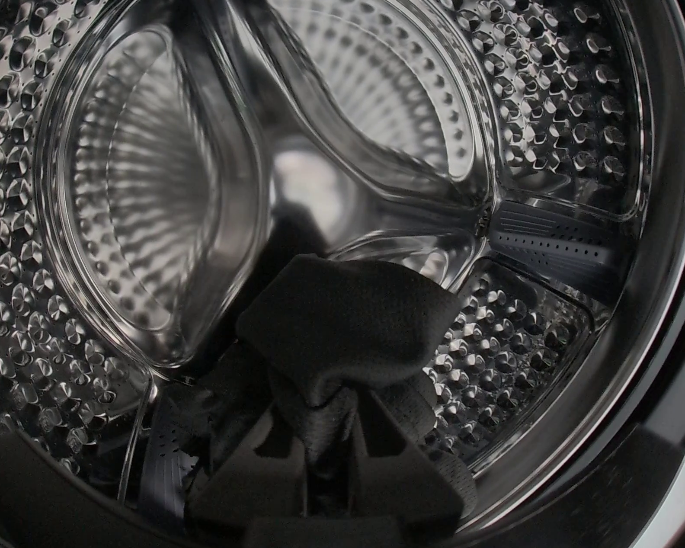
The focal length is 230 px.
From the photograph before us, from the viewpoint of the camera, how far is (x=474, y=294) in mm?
294

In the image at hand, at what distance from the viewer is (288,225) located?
0.171m

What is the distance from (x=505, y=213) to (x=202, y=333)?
14.78 inches

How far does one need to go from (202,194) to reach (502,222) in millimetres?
329

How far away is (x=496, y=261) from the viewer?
0.280 meters

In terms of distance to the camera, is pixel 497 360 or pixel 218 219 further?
pixel 497 360

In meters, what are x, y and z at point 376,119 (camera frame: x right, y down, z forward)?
(0.033, -0.137, 0.174)

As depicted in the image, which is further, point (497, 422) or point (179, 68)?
point (497, 422)

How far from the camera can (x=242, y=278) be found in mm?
173

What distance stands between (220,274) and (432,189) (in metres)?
0.230

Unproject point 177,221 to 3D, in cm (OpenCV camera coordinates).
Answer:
(-12.9, -4.0, 14.5)

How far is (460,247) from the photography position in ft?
0.948

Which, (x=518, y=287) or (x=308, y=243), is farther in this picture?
(x=518, y=287)

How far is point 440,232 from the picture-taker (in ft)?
0.848

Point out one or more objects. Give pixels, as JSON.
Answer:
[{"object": "dark garment", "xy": [347, 320]}, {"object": "drum", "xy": [122, 184]}]

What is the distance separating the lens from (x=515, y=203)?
24.2 centimetres

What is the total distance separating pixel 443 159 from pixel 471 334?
22.6 centimetres

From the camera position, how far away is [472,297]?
0.297m
